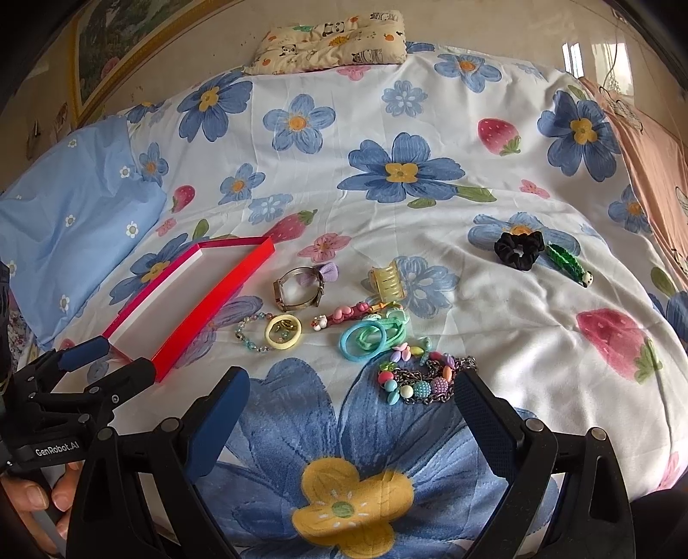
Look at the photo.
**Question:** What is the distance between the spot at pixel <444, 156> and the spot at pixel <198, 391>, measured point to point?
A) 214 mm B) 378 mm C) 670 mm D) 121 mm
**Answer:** C)

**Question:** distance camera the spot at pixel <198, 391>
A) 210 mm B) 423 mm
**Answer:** A)

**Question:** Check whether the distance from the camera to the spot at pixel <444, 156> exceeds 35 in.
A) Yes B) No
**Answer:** B)

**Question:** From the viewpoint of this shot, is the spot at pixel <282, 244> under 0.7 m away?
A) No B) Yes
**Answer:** B)

